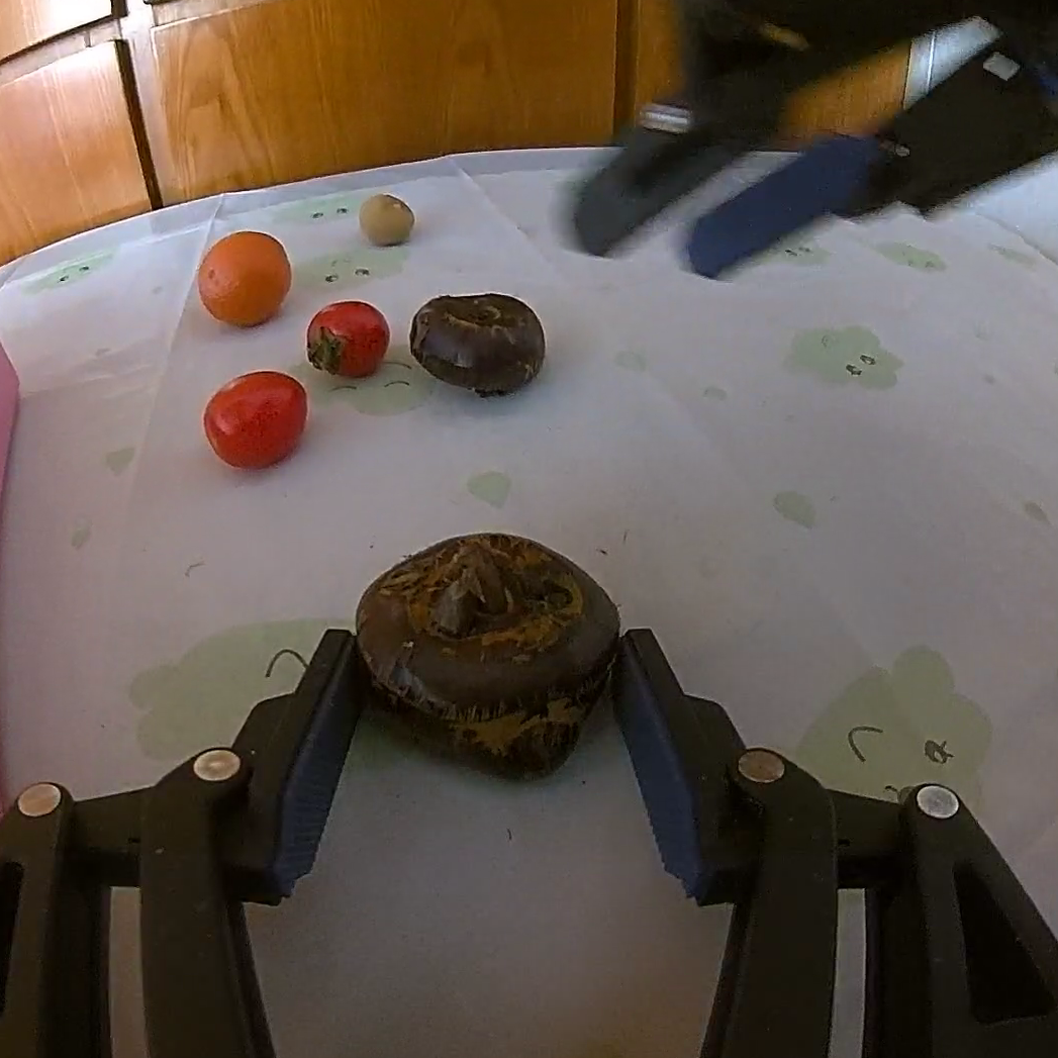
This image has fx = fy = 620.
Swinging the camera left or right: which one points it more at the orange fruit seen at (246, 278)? Left
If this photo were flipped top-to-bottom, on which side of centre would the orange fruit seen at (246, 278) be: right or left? Left
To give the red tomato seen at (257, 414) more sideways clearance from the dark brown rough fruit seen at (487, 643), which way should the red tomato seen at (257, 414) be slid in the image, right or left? Left
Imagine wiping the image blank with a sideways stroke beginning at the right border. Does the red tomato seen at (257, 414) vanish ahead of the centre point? No
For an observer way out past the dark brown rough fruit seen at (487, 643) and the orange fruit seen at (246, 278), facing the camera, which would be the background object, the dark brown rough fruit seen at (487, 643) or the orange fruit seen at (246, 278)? The dark brown rough fruit
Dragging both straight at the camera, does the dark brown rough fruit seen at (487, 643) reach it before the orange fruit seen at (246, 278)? Yes
